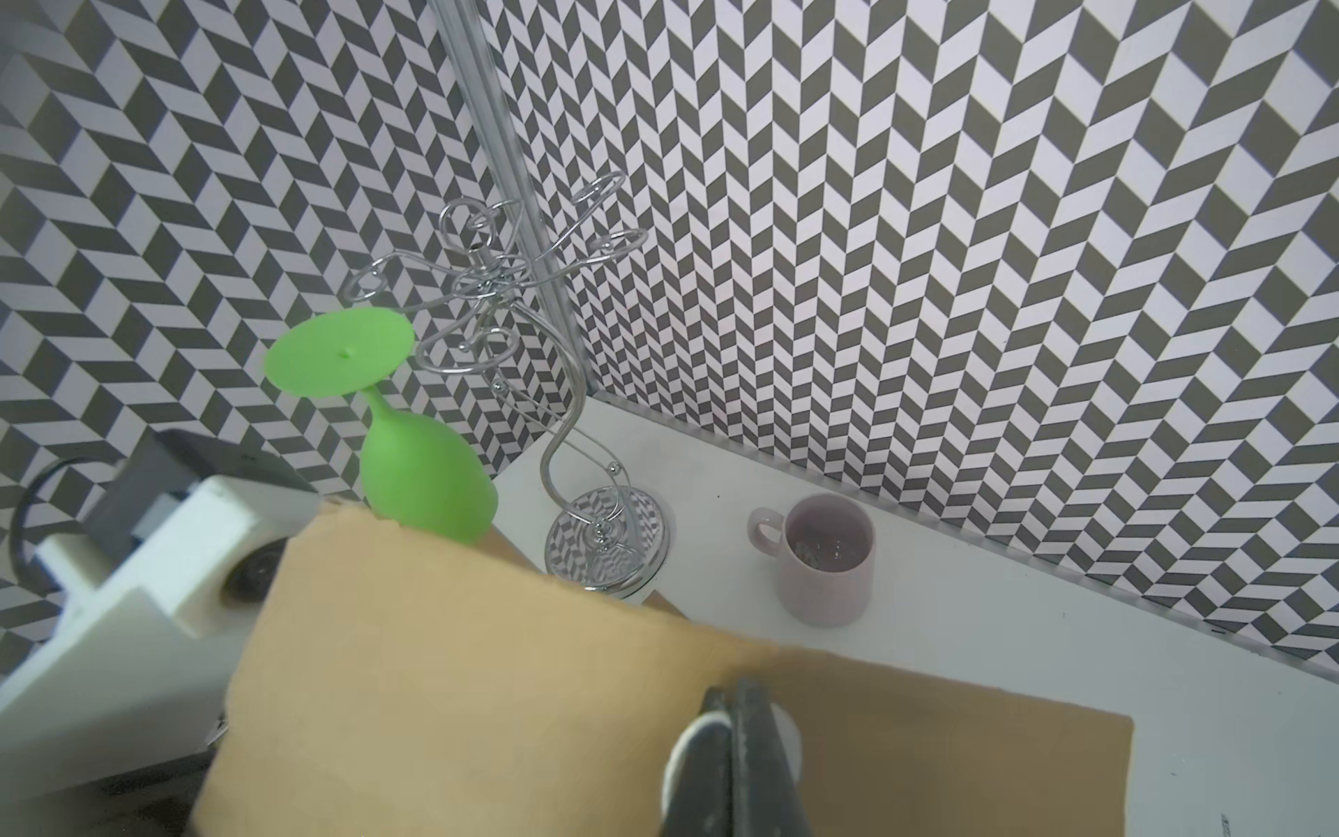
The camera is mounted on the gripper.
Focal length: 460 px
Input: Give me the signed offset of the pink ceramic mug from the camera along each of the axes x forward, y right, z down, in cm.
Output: (50.6, 13.4, 11.1)
